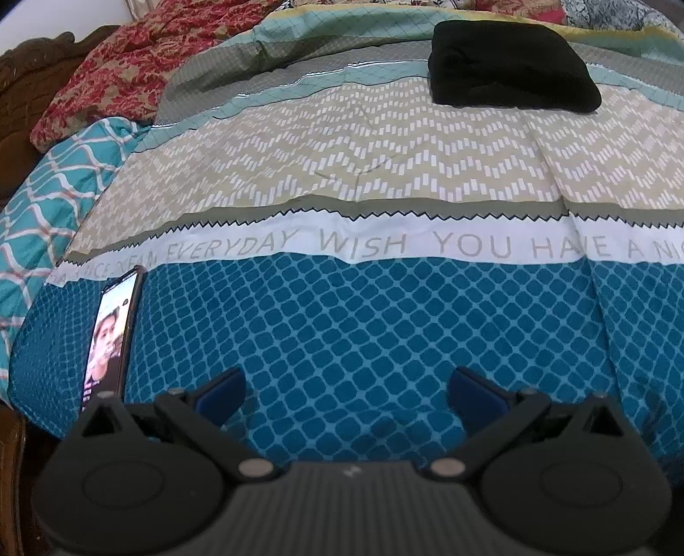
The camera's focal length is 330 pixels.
distance from camera to the bedspread near 386,326	18.0cm
the pants near 514,66 distance from viewpoint	26.7cm
range to the spot at 287,272	21.8cm
